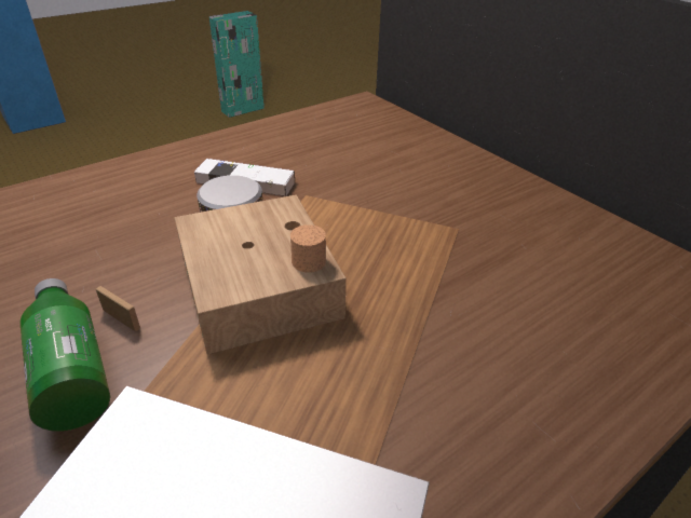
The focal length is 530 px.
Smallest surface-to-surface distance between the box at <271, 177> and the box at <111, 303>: 0.267 m
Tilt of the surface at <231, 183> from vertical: 90°
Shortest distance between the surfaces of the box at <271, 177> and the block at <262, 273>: 0.091 m
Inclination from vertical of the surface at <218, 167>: 90°
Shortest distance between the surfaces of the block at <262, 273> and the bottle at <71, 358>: 0.089 m
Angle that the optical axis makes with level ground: 38°
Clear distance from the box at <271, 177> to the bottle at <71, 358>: 0.275 m
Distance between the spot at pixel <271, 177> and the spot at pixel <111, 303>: 0.302 m
